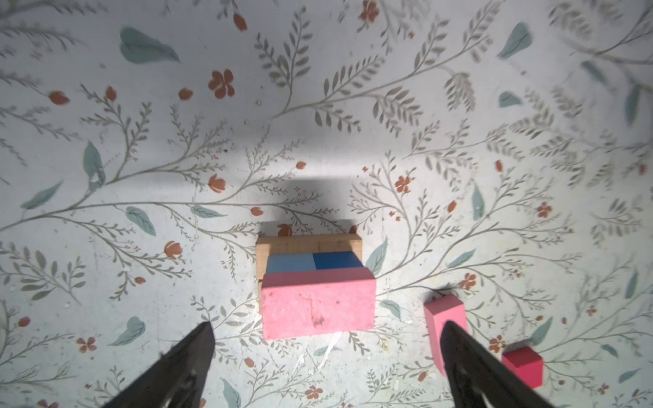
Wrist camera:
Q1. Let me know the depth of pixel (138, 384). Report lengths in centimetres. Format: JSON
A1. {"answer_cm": 6.4}

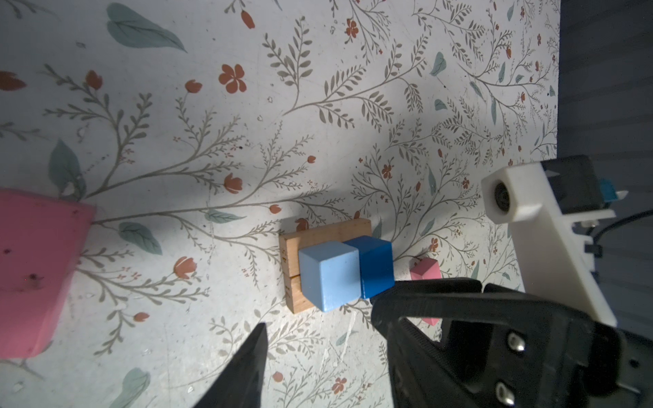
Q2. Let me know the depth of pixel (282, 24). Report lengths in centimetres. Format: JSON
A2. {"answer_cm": 15.7}

